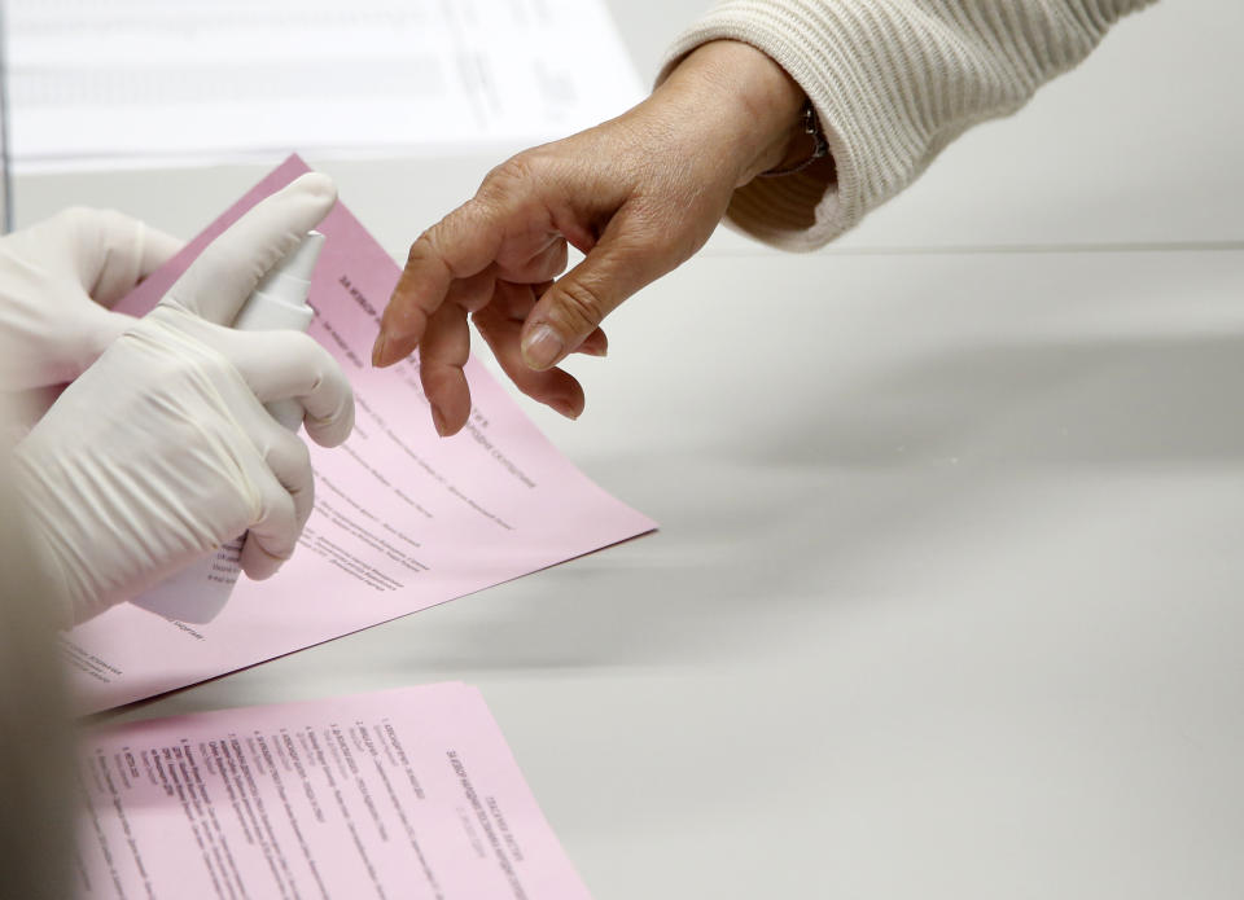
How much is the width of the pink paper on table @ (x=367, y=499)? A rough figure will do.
about 8 in
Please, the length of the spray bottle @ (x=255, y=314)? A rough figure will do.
about 6 in
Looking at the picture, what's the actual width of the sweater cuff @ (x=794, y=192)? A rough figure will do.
about 4 in
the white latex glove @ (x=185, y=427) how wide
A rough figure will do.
about 3 in
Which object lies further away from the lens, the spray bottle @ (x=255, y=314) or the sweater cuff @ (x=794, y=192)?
the sweater cuff
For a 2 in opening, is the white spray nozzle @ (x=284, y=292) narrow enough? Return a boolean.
true
